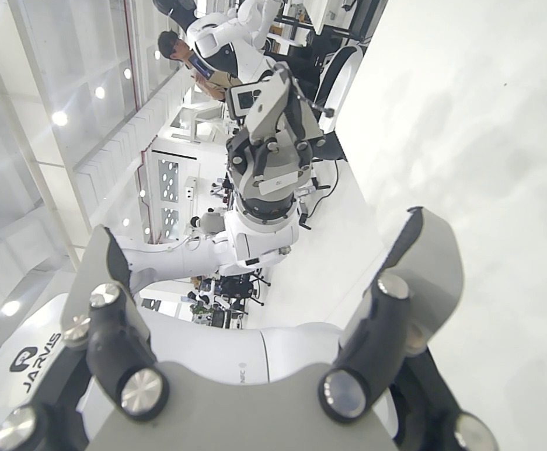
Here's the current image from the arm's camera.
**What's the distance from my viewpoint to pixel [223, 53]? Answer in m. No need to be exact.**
1.43 m

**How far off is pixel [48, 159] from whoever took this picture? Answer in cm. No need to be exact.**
336 cm

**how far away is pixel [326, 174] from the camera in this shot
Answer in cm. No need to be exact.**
268 cm

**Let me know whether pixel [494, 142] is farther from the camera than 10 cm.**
yes

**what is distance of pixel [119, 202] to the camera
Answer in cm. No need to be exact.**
523 cm

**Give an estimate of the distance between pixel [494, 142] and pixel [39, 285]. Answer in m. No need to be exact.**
5.54 m

